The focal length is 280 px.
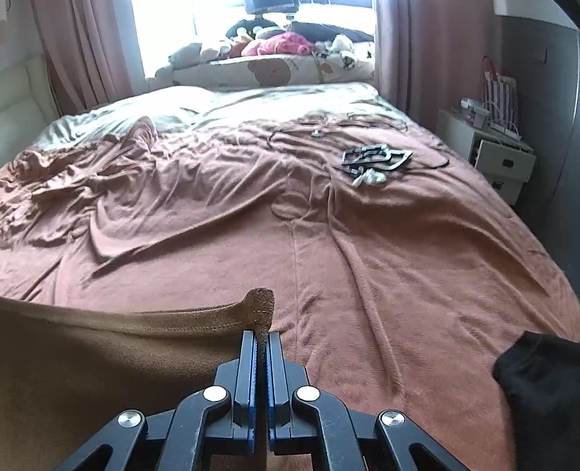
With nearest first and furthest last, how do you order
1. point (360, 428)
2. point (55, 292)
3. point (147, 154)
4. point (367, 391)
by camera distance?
point (360, 428) → point (367, 391) → point (55, 292) → point (147, 154)

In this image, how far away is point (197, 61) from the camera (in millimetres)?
1229

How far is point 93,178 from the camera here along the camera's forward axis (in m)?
0.49

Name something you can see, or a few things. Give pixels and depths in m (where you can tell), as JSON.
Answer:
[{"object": "bed", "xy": [353, 258], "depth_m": 0.304}, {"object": "brown cloth", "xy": [38, 370]}, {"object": "white bedside cabinet", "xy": [488, 150], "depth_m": 1.021}, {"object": "black garment", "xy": [560, 397]}]

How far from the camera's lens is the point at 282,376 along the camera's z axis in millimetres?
86

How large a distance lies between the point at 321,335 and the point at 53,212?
580mm

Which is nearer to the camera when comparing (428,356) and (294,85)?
(428,356)

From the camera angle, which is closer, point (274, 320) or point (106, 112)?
point (274, 320)

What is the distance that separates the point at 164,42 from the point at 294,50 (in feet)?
2.75

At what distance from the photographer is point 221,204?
0.40 metres

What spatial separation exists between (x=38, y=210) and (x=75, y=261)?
0.974 ft

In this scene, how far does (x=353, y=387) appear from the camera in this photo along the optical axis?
190 mm

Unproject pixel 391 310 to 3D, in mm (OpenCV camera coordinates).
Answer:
(96, 67, 248)

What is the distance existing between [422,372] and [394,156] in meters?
0.36

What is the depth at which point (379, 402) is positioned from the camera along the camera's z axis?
178mm

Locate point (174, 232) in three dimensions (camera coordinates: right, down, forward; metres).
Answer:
(-0.151, -0.007, 0.358)

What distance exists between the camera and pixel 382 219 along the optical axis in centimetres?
35.6

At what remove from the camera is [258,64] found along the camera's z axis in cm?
125.3
